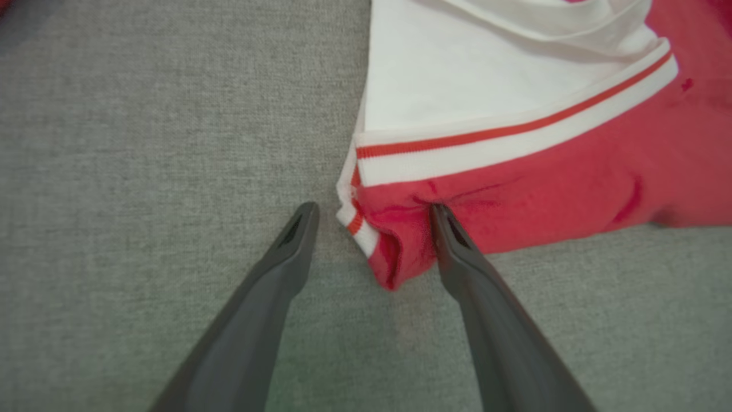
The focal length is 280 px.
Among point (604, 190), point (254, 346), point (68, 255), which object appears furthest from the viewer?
point (604, 190)

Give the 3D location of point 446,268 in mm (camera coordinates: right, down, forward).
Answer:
(25, 22, 85)

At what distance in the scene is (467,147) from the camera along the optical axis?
0.331 ft

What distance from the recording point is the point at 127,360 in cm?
8.0

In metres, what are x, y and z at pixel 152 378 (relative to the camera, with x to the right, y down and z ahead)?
(-0.064, 0.055, 0.081)

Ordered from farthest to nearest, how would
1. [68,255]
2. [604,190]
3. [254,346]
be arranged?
1. [604,190]
2. [68,255]
3. [254,346]

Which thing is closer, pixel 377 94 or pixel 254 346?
pixel 254 346

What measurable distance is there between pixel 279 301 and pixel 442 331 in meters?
0.060

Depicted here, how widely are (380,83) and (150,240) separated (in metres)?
0.094

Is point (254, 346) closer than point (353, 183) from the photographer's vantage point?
Yes

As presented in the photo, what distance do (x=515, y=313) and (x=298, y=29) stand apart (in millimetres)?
120

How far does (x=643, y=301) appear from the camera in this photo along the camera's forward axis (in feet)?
0.379

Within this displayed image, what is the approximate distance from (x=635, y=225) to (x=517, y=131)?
6.9cm

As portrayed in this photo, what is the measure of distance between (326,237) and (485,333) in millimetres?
55

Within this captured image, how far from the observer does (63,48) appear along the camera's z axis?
9.2 cm

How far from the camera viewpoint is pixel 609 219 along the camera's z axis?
0.109 metres

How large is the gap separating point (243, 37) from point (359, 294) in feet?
0.340

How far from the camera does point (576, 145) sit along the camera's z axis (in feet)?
0.360

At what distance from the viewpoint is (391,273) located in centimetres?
9.4

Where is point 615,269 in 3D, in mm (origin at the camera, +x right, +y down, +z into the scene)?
(106, 31, 115)

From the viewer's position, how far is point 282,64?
0.342 ft

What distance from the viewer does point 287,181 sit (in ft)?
0.317

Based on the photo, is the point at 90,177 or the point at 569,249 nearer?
the point at 90,177
